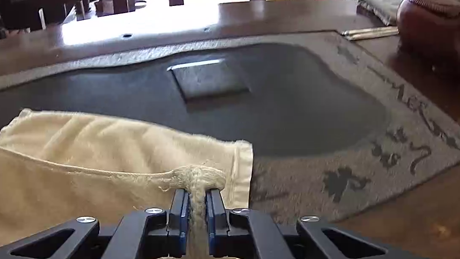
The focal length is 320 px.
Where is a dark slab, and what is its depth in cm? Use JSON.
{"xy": [209, 82], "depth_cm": 43.5}
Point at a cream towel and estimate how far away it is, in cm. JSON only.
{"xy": [80, 158], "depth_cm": 31.1}
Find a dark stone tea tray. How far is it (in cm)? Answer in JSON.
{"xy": [283, 108], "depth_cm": 38.6}
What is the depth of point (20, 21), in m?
1.68
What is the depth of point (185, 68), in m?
0.47
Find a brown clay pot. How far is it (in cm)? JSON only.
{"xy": [440, 26], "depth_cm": 41.9}
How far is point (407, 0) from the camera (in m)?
0.49
